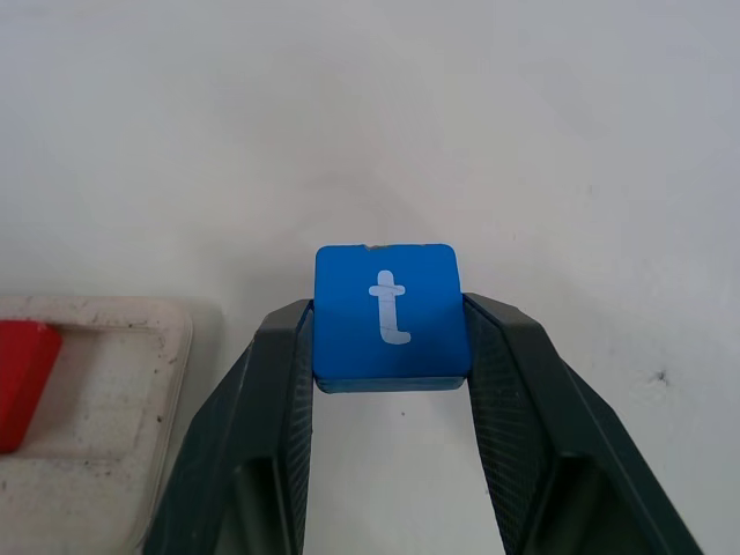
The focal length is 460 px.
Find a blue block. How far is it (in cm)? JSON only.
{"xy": [389, 313], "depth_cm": 9.6}
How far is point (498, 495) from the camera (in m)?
0.074
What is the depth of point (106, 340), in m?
0.128
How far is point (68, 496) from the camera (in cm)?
10.7
